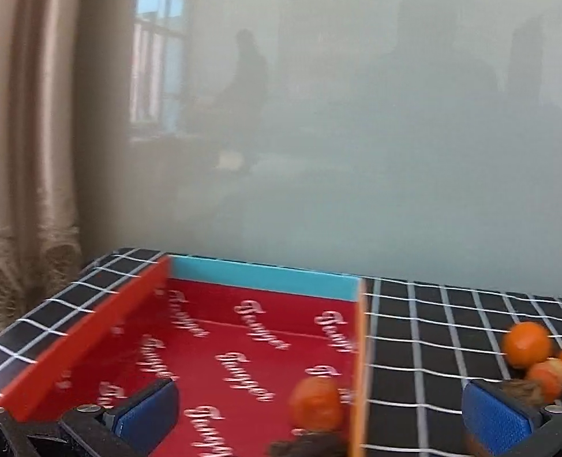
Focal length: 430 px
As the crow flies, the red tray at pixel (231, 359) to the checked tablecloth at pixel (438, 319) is twenty-one centimetres.
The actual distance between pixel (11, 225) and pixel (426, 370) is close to fifty-four centimetres.
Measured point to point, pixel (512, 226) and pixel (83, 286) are fifty-two centimetres apart.
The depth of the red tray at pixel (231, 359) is thirty-two centimetres.
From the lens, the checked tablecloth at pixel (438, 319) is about forty centimetres away.
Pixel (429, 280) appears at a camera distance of fifty-four centimetres.
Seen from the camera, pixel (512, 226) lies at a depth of fifty centimetres.
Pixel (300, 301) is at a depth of thirty-five centimetres.
